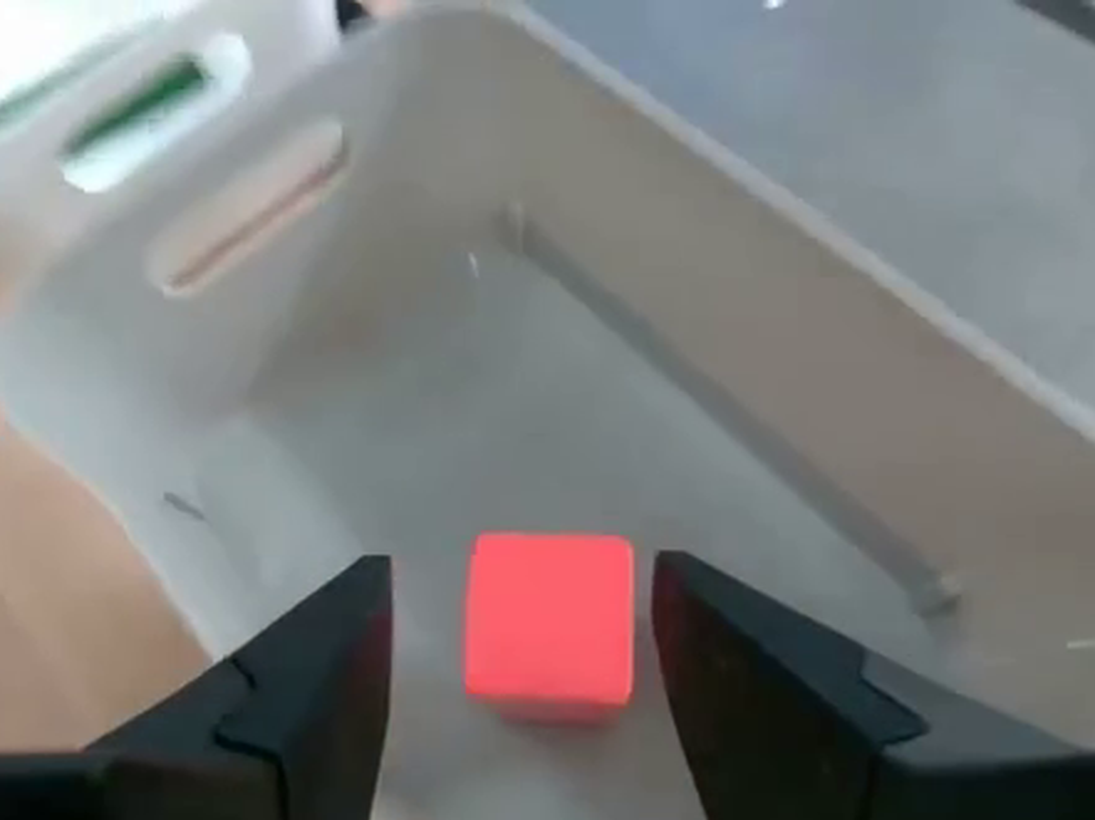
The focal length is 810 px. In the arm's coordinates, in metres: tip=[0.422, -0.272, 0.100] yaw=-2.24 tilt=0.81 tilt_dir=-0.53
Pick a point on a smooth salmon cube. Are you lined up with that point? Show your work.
Smooth salmon cube: pixel (551, 623)
Where the gripper would land if it went straight down: (541, 643)
Gap right in the picture ≈ 0.001 m
Gap up in the picture ≈ 0.003 m
Picture right, in the arm's axes = (cos(yaw), sin(yaw)) = (cos(-2.24), sin(-2.24)) = (-0.620, -0.784)
Picture up, in the arm's axes = (-sin(yaw), cos(yaw)) = (0.784, -0.620)
Move = gap right × picture right + gap up × picture up = 0.001 × (-0.620, -0.784) + 0.003 × (0.784, -0.620) = (0.002, -0.003) m
Target = tip + move = (0.422, -0.272) + (0.002, -0.003) = (0.424, -0.275) m
Length of the move = √(0.002² + (-0.003)²) = 0.004 m
Lined up (within 0.02 m)? 0.004 < 0.02, so yes
